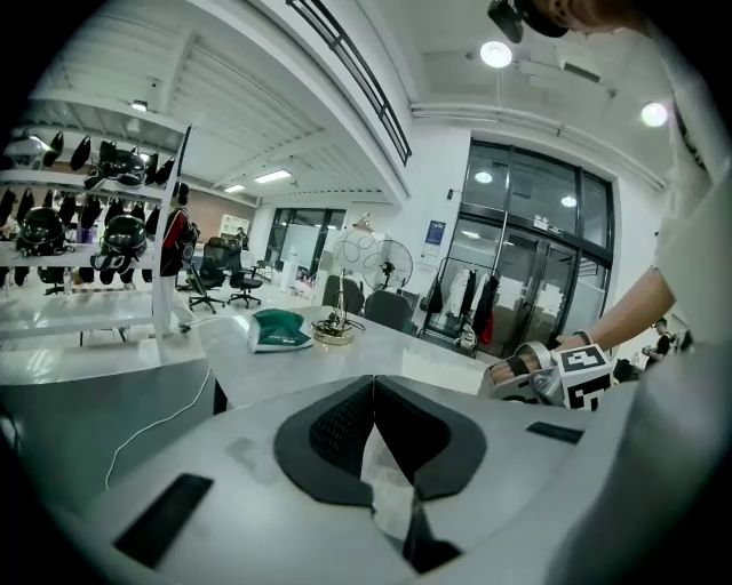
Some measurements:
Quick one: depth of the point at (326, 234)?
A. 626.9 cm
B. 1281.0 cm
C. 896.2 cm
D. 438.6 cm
D. 438.6 cm
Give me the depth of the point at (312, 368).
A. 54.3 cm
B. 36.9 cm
B. 36.9 cm
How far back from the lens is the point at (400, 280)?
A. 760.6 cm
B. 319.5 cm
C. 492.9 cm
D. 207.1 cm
B. 319.5 cm
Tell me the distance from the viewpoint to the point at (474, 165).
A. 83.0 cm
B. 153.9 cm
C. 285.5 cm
C. 285.5 cm
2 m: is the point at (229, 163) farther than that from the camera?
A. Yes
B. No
A. Yes
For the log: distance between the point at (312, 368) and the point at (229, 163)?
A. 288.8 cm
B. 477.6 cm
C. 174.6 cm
B. 477.6 cm
